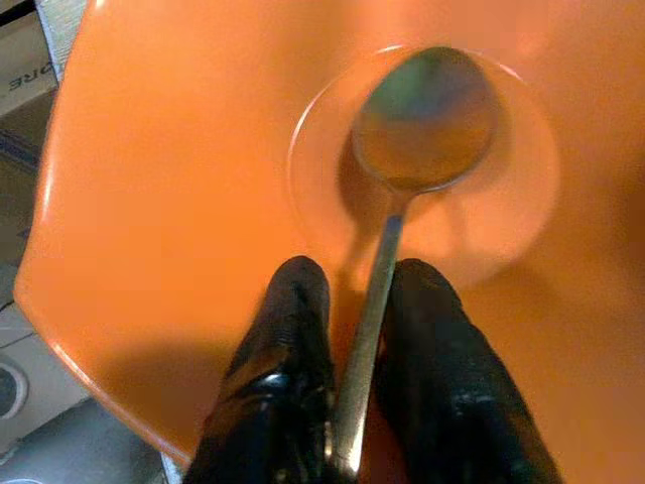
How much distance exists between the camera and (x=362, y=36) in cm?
13.8

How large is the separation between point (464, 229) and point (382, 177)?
0.029 meters

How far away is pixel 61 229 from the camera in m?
0.107

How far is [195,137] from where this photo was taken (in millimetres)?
133

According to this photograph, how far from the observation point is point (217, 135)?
13.5 centimetres

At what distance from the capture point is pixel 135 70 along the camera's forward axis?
124 millimetres

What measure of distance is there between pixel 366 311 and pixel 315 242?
5.1cm

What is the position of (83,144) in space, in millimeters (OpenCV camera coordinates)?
(-68, -26, 115)

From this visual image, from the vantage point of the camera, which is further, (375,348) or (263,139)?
(263,139)

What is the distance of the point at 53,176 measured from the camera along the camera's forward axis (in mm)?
109

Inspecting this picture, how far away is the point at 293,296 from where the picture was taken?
79 mm

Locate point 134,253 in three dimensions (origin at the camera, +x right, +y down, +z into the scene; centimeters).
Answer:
(-5.3, 0.5, 11.4)

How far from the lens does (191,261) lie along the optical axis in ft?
0.390

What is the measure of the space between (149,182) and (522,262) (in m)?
0.113

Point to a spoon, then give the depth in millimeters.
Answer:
(421, 116), 127 millimeters

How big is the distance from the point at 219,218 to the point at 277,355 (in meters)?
0.072
